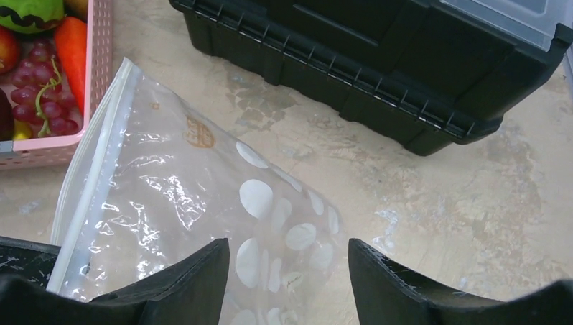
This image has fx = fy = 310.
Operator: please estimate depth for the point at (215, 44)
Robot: About 42.9cm.
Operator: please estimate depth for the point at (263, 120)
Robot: About 43.5cm.
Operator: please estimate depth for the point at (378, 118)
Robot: About 41.2cm.
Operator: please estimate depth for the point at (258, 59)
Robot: About 41.4cm.
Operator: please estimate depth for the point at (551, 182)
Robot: About 46.1cm.
